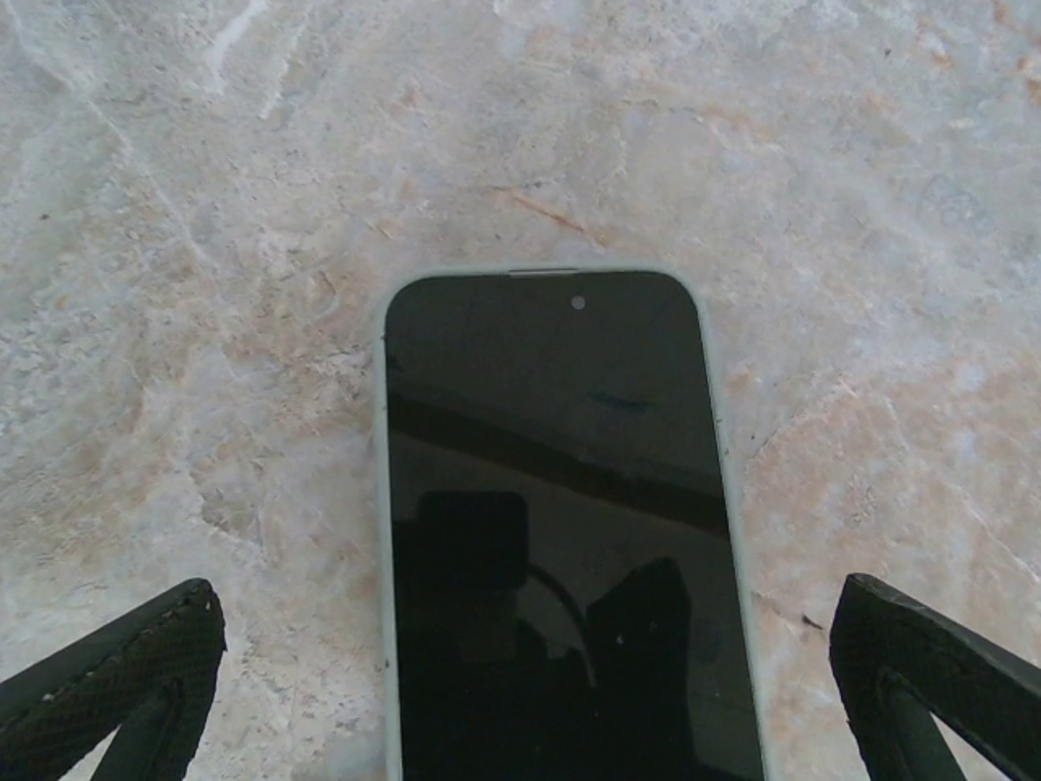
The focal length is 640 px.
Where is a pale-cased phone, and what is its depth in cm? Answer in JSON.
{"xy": [553, 539], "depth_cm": 12.9}
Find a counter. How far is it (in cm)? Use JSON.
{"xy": [197, 196], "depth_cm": 15.2}
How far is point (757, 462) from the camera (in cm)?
14.9
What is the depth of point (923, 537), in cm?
14.8
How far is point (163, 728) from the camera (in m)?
0.08
